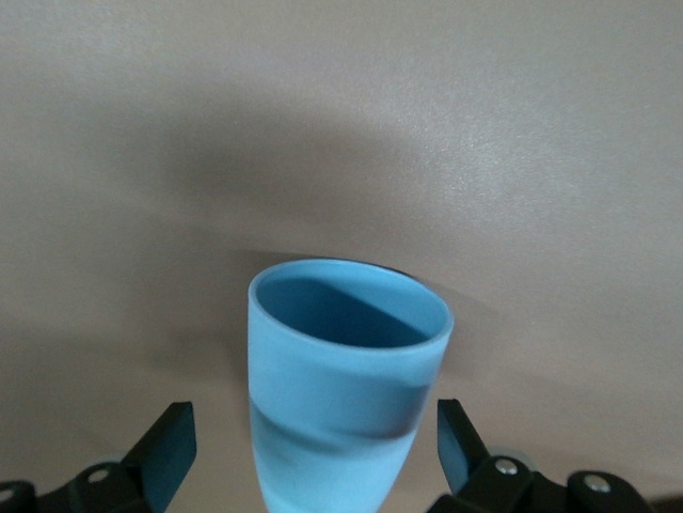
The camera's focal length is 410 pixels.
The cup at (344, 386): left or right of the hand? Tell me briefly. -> To grasp the cup at (344, 386), the jaws have to slide right.
